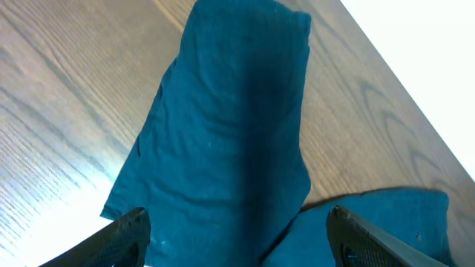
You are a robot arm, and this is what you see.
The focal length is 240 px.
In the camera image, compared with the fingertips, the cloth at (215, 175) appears higher.
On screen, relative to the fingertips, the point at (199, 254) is lower.
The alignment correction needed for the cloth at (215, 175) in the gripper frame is 4.0 centimetres to the left and 16.7 centimetres down.
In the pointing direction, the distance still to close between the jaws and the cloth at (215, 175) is 26.0 centimetres.
